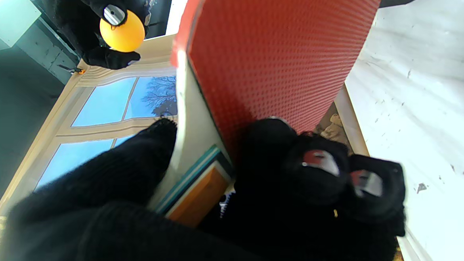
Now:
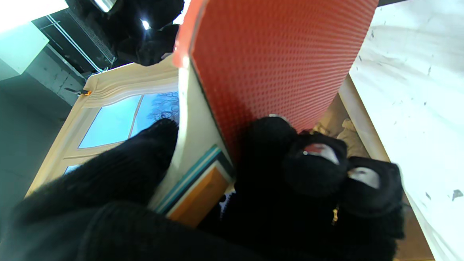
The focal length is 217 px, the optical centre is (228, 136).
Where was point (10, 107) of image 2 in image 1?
out of view
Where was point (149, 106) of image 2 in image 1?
[144, 89]
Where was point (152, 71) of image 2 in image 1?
[147, 54]
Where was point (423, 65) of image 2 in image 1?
[404, 68]
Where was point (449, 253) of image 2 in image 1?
[411, 240]
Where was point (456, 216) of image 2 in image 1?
[419, 207]
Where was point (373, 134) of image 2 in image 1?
[357, 129]
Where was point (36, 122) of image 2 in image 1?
[26, 98]
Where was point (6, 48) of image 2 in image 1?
out of view
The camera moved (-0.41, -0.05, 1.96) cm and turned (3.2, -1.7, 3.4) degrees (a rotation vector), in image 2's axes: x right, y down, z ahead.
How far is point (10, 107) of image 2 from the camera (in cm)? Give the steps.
Same point in image 1: out of view, so can't triangulate
Estimated depth ≈ 220.5 cm
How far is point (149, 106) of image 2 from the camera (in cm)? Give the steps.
Same point in image 1: (144, 89)
Lens distortion: small
With the camera's turn undone = (144, 89) rotated by (-3.2, 1.7, -3.4) degrees = (150, 107)
Disparity in x = 150 - 149 = 1 px, too small to triangulate
Estimated depth ≈ 80.8 cm
